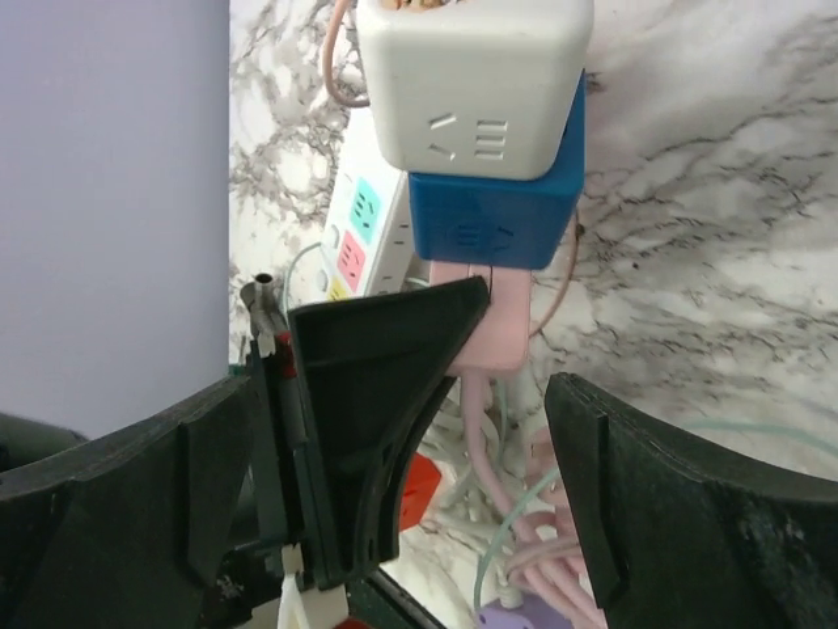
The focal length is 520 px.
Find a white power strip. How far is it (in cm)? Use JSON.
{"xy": [368, 249], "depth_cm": 32.3}
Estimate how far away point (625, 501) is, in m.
0.09
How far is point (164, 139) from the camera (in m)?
0.68
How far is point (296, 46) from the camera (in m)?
0.52
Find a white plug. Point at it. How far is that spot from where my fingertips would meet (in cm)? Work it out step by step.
Where the fingertips would meet: pixel (401, 385), depth ≈ 14.9 cm
White plug: pixel (473, 79), depth ≈ 12.9 cm
Ahead = object depth − fingertip depth = 12.9 − 14.9 = -2.0 cm
Right of the fingertips ≈ 1.9 cm
Down from the fingertips ≈ -8.0 cm
Total distance = √(ahead² + right² + down²) = √((-2.0)² + 1.9² + (-8.0)²) = 8.5 cm
